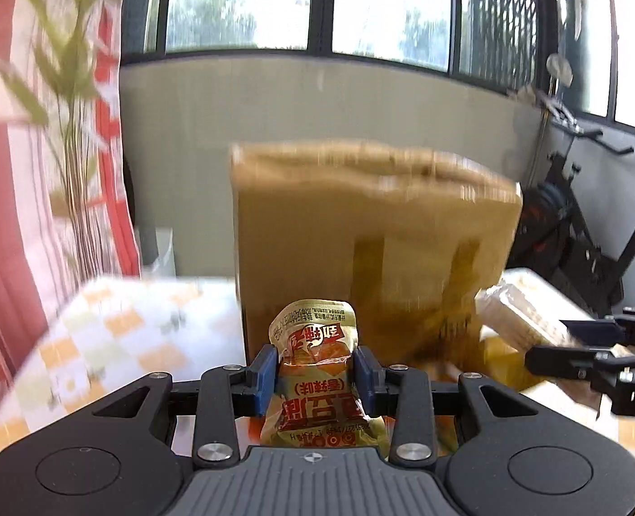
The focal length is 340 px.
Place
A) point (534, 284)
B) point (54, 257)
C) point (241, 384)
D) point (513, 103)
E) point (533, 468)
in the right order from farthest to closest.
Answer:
point (513, 103), point (534, 284), point (54, 257), point (241, 384), point (533, 468)

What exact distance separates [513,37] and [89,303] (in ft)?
8.042

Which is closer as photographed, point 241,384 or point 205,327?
point 241,384

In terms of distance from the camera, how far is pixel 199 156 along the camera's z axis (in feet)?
4.337

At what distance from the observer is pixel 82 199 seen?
1.727 ft

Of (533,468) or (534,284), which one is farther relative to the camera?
(534,284)

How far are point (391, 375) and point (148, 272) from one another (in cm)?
88.3

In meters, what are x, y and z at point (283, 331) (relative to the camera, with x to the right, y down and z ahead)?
(-0.017, 0.037, 0.169)

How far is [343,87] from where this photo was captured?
1346 millimetres

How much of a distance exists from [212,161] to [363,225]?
1222mm

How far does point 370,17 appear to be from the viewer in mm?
1345

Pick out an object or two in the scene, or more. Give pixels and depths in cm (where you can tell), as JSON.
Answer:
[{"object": "exercise bike", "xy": [581, 234]}, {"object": "checkered tablecloth", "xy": [108, 328], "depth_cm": 40.1}]

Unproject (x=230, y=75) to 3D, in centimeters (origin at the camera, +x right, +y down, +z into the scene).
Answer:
(-35.3, -75.5, 121.8)

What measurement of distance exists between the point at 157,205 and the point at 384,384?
4.809ft

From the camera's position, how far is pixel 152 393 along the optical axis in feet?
0.257

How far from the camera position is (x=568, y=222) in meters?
1.302

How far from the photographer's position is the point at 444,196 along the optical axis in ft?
0.954

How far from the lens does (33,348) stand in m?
0.361
